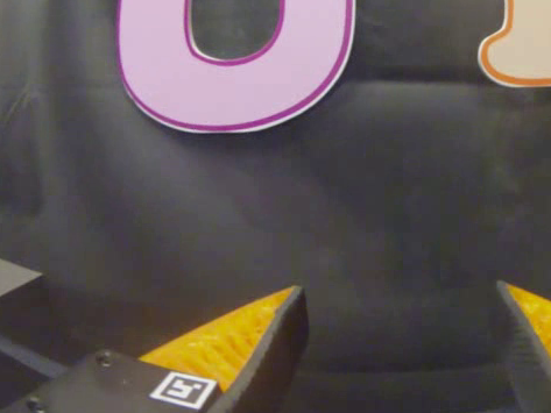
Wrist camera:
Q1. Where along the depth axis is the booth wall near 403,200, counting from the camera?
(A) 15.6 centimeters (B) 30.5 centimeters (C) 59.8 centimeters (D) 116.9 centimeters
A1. B

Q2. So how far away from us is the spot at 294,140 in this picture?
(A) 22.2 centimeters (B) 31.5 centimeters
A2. B

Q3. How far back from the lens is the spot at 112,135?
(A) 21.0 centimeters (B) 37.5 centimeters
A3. B

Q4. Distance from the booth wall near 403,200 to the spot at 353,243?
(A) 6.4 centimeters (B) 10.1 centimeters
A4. A

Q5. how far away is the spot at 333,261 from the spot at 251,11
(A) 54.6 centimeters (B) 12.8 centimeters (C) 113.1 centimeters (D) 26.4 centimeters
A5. D

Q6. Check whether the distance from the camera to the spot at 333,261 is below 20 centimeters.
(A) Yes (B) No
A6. B

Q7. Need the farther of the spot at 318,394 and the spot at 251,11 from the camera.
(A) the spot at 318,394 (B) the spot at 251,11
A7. A

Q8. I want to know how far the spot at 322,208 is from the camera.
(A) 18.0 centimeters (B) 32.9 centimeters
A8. B

